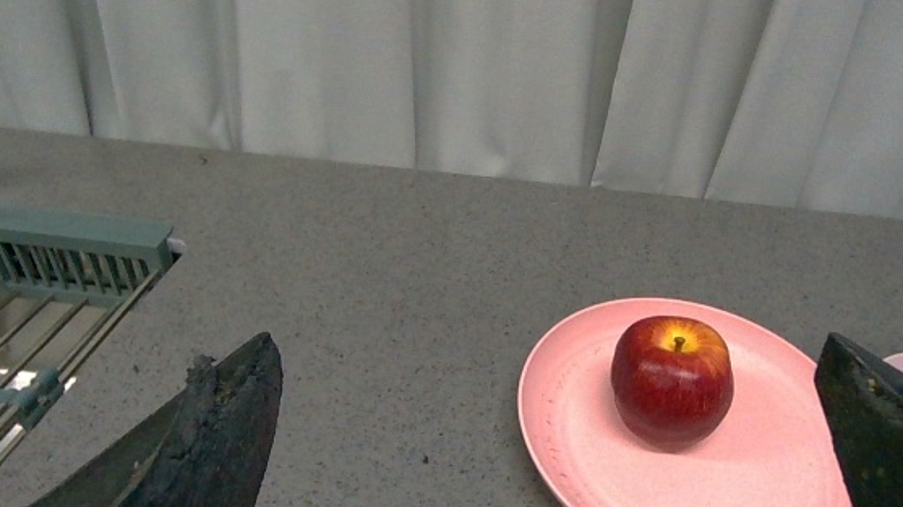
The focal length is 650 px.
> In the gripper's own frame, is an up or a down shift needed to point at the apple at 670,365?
Move down.
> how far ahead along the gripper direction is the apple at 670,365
That'd be 223 mm.
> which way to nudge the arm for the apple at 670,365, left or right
My answer: right.
